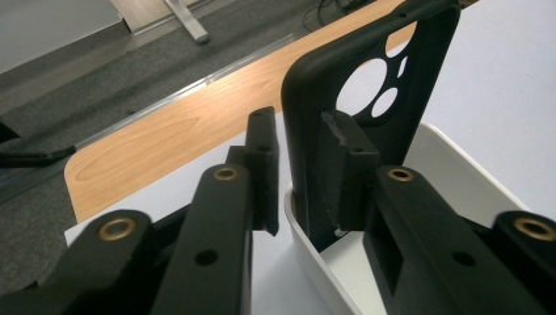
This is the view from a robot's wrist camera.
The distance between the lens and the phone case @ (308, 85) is 3.7 inches.
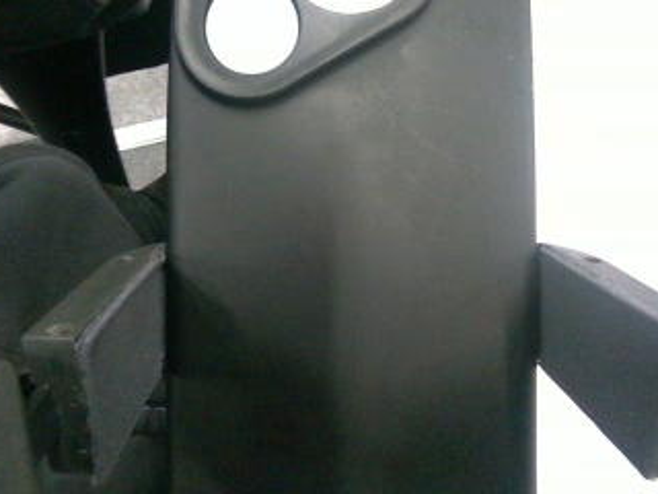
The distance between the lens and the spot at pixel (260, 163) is 3.1 inches.
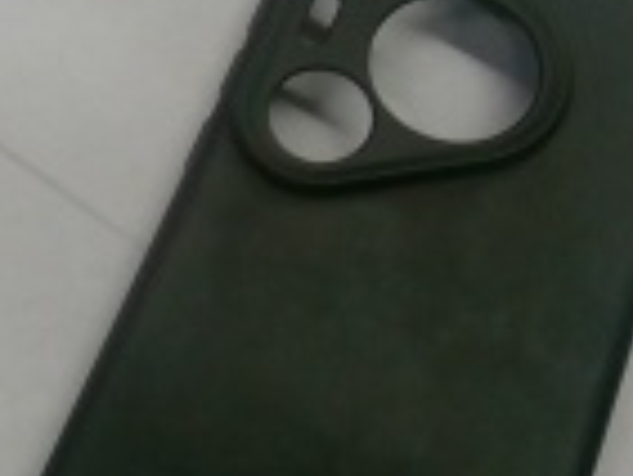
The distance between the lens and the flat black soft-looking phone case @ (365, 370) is 6.2 inches.
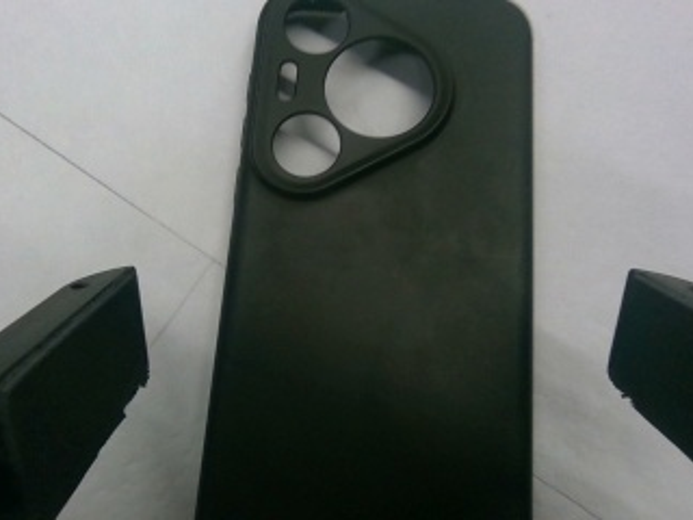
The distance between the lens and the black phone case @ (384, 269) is 4.7 inches.
